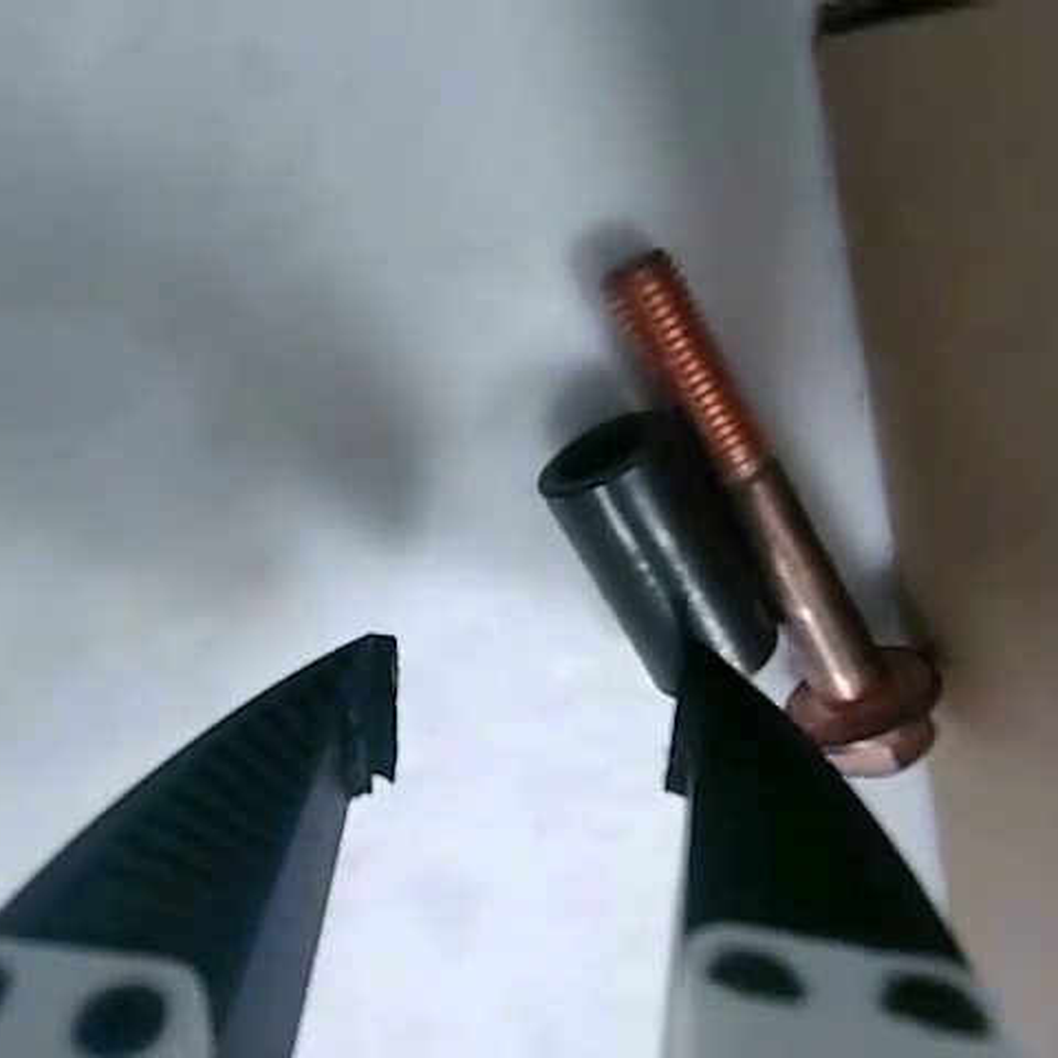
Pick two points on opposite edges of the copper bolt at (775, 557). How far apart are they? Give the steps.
Actual span ≈ 7.7 cm
Opposite edges: (606, 295), (909, 764)
Span in the image = √((909 − 606)² + (764 − 295)²) = 558 px
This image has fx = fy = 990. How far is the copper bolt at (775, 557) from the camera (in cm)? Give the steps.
Depth = focal length × actual span / span in the image = 990 × 7.7 / 558 = 13.7 cm
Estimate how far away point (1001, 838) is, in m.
0.147
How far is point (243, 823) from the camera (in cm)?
9.8
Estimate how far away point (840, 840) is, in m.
0.095
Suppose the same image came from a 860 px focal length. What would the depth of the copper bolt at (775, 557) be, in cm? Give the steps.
Depth = focal length × actual span / span in the image = 860 × 7.7 / 558 = 11.9 cm
